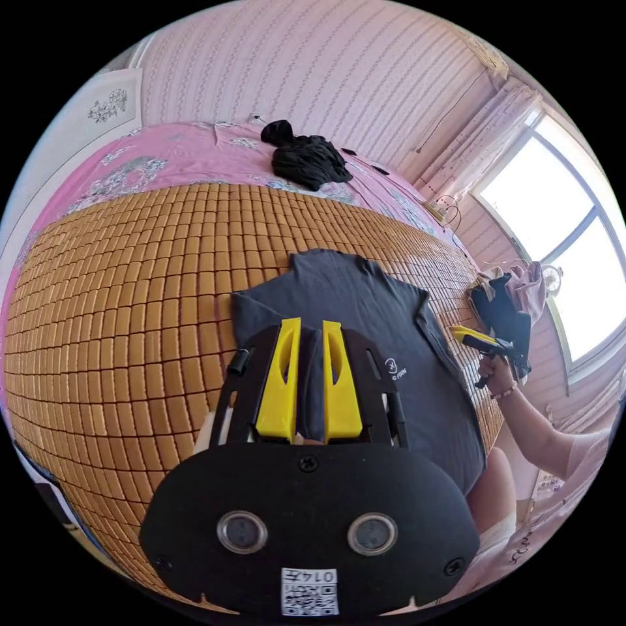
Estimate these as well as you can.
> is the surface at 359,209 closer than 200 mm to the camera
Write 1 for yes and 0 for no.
0
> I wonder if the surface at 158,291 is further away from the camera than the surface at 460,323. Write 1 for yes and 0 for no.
0
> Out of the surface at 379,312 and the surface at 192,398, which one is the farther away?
surface at 379,312
